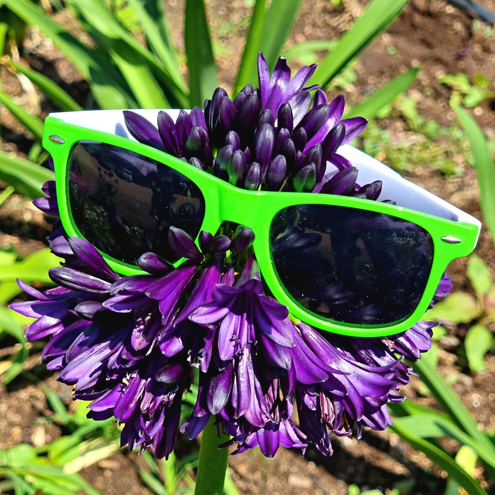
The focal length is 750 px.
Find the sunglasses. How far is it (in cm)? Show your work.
Pixel: (289, 228)
Edges: (55, 169), (441, 273)
Apparent span = √((441 − 55)² + (273 − 169)²) = 400 px
True span ≈ 13.2 cm
Depth = focal length × true span / apparent span = 750 × 13.2 / 400 = 24.8 cm
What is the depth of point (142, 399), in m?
0.245
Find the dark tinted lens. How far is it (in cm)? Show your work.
Pixel: (350, 262)
Edges: (272, 241), (426, 281)
Apparent span = √((426 − 272)² + (281 − 241)²) = 159 px
True span ≈ 5.2 cm
Depth = focal length × true span / apparent span = 750 × 5.2 / 159 = 24.5 cm
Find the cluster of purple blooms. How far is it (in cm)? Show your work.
Pixel: (222, 295)
Edges: (166, 456), (300, 69)
Apparent span = √((300 − 166)² + (456 − 69)²) = 410 px
True span ≈ 13.6 cm
Depth = focal length × true span / apparent span = 750 × 13.6 / 410 = 24.9 cm
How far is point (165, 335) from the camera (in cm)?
23.6
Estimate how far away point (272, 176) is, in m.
0.256
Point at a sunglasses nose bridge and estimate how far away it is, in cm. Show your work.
Pixel: (239, 205)
Edges: (218, 202), (262, 209)
Apparent span = √((262 − 218)² + (209 − 202)²) = 45 px
True span ≈ 1.4 cm
Depth = focal length × true span / apparent span = 750 × 1.4 / 45 = 23.3 cm
